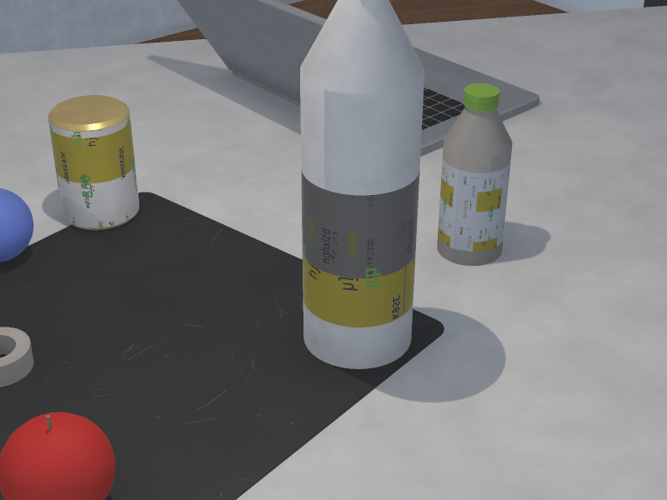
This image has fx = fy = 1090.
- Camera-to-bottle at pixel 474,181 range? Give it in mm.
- 943 mm.
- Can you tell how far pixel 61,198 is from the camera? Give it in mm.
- 1035 mm.
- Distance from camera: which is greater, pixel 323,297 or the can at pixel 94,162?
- The can at pixel 94,162.
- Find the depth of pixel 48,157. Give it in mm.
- 1169 mm.
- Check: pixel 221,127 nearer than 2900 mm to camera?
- Yes.
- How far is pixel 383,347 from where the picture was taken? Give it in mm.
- 852 mm.
